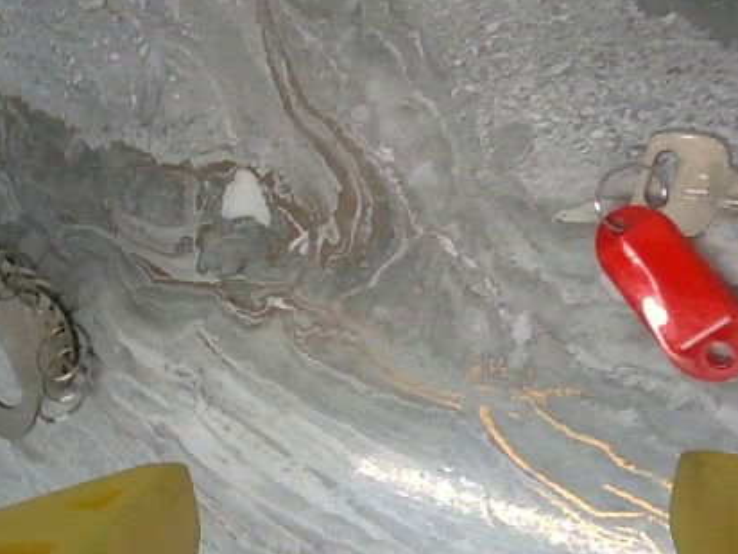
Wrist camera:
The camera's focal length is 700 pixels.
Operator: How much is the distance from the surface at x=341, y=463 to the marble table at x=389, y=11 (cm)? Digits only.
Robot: 14.3
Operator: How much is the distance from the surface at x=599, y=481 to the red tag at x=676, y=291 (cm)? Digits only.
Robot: 5.8
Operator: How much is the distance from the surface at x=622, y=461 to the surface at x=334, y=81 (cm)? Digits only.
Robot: 13.9
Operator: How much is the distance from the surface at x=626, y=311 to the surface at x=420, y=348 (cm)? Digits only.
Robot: 6.3
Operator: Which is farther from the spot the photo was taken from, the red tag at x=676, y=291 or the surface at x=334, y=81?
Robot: surface at x=334, y=81
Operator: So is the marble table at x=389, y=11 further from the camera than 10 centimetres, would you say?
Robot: Yes
